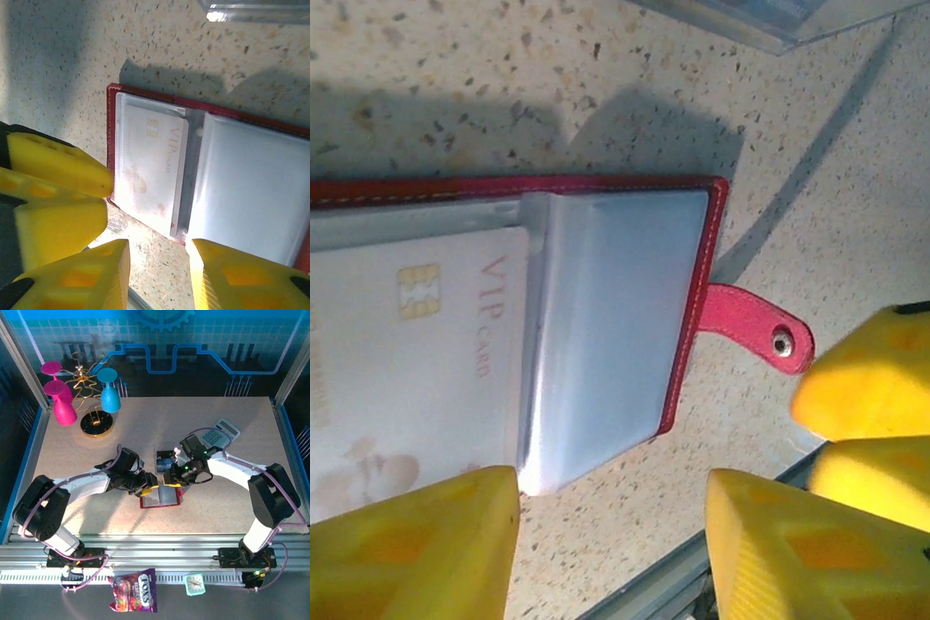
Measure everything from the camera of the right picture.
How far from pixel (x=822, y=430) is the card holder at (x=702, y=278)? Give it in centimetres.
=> 7.2 cm
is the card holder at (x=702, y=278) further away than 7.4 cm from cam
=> Yes
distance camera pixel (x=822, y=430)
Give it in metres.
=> 0.126 m
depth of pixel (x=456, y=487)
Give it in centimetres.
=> 7.9 cm
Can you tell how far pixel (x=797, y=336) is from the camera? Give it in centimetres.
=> 17.9 cm
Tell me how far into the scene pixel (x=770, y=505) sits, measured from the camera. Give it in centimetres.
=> 7.4 cm
